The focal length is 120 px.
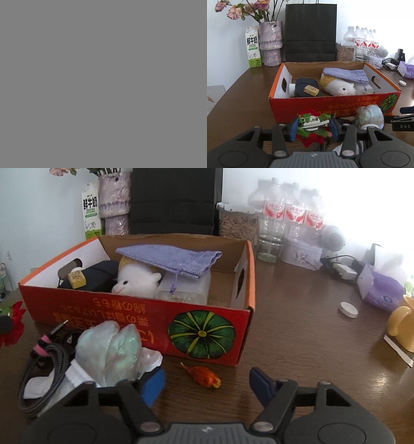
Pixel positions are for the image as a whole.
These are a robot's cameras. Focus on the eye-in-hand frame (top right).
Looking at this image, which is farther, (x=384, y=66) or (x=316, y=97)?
(x=384, y=66)

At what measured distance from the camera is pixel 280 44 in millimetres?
561

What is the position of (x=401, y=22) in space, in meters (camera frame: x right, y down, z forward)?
(0.667, -0.478, 0.569)

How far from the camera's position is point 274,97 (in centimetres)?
23.1

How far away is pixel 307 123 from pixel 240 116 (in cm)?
22.7

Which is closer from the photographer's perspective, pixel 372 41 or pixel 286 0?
pixel 286 0

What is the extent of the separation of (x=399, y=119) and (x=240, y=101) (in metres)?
0.432

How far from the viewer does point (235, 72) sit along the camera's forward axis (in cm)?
70.9

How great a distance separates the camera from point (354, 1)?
0.534 metres

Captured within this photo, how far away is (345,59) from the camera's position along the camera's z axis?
0.602 meters

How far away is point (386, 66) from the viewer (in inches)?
24.26

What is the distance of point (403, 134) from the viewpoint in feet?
0.642

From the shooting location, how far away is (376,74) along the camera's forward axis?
36.0cm

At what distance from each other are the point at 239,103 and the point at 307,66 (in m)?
0.272

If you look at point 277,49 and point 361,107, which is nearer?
point 361,107

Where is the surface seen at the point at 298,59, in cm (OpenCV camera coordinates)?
(-6.0, -12.6, 58.6)

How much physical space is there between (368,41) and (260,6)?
610 mm
